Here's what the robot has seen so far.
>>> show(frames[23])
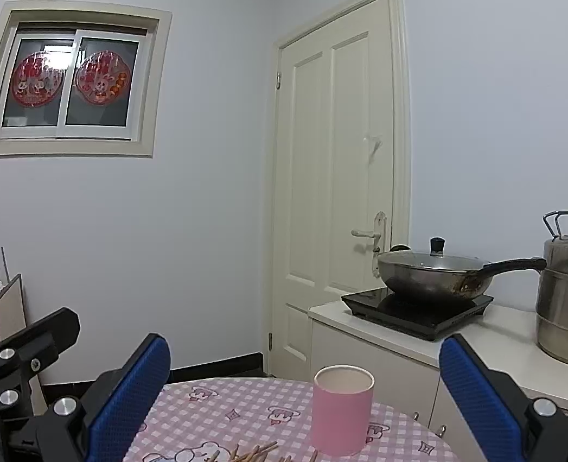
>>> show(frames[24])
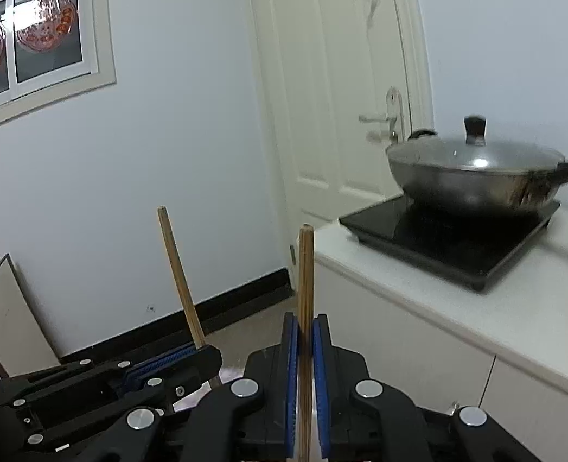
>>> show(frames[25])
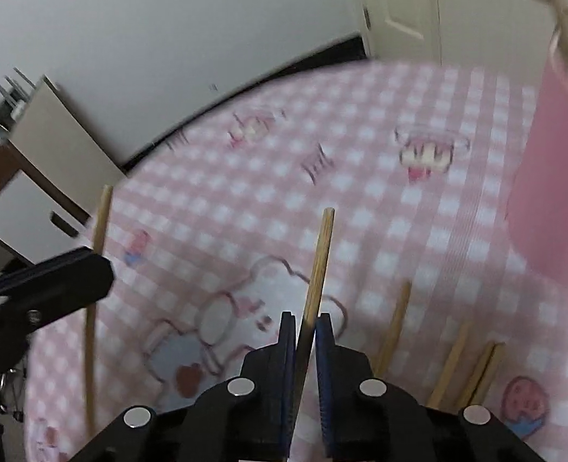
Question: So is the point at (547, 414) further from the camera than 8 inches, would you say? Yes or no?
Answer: no

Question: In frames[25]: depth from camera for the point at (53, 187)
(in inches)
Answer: 31.5 inches

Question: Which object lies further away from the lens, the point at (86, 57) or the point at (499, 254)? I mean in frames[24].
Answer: the point at (86, 57)

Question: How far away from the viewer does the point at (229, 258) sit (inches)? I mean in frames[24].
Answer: 67.2 inches

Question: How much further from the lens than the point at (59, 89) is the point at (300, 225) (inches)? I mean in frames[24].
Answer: 19.7 inches

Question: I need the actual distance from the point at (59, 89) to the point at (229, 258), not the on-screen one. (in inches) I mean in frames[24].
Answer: 46.4 inches

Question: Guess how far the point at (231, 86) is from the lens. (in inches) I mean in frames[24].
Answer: 58.4 inches

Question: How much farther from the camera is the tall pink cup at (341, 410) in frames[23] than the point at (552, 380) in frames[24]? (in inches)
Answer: 5.7 inches

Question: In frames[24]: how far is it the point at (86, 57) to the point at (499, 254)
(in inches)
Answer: 65.5 inches

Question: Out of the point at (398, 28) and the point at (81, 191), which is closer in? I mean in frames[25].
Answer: the point at (81, 191)

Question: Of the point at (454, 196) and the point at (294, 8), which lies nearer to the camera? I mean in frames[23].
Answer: the point at (454, 196)

